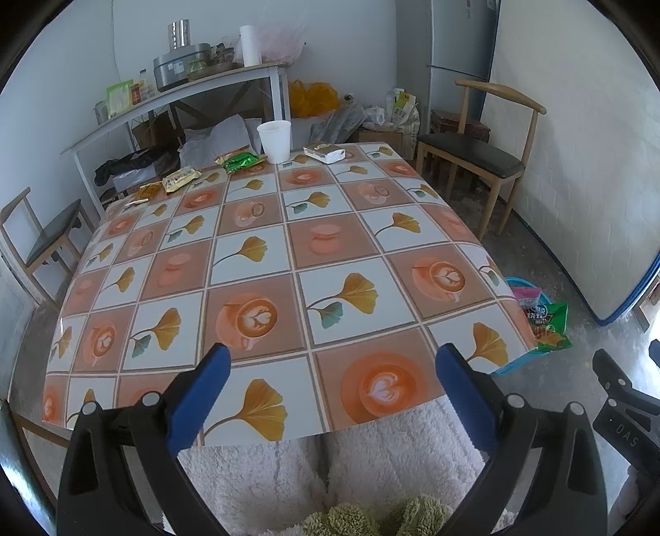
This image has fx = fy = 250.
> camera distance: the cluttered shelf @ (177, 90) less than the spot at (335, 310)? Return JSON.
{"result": false}
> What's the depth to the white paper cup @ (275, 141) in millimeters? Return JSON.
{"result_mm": 463}
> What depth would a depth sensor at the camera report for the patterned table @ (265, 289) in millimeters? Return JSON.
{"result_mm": 255}
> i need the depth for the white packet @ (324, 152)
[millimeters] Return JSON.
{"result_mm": 477}
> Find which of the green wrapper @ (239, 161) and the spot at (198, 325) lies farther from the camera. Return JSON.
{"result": "green wrapper @ (239, 161)"}
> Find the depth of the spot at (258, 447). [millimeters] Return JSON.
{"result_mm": 182}
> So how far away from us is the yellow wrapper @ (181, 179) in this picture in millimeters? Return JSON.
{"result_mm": 462}
